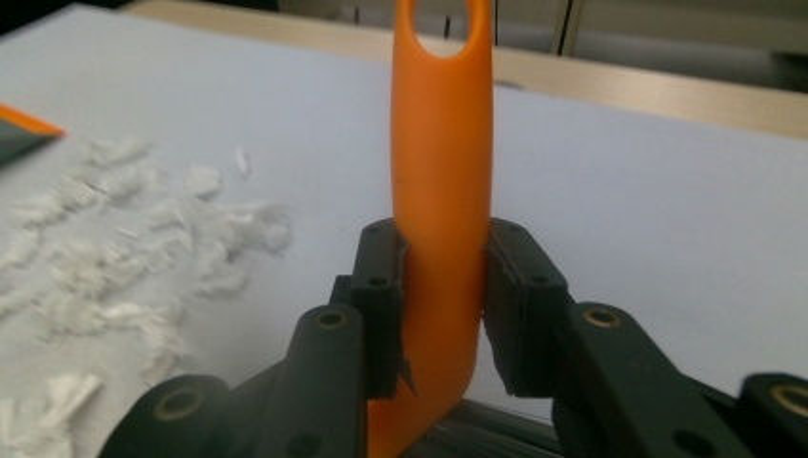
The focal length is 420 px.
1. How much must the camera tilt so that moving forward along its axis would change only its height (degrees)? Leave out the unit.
42
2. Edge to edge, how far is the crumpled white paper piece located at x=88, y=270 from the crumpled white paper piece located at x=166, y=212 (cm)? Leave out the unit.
2
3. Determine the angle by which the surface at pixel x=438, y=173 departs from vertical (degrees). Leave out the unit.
39
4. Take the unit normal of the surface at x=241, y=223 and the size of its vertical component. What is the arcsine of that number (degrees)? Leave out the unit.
89
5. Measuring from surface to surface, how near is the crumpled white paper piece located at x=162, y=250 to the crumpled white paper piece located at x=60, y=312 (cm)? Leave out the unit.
3
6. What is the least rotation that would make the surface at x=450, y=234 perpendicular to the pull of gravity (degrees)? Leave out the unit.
58
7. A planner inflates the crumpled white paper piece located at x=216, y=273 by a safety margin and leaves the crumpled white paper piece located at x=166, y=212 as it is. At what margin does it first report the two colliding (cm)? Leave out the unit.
3
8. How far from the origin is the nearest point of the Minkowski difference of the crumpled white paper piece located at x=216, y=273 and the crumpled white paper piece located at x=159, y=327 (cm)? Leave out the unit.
1
